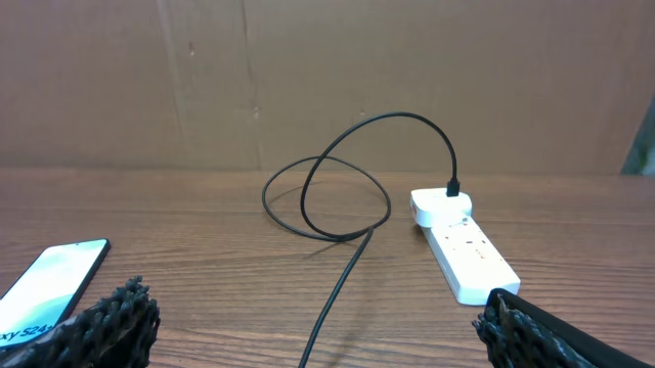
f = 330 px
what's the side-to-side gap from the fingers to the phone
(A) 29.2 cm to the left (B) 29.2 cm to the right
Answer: (A)
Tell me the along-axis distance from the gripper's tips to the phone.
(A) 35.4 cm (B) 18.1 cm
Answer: (B)
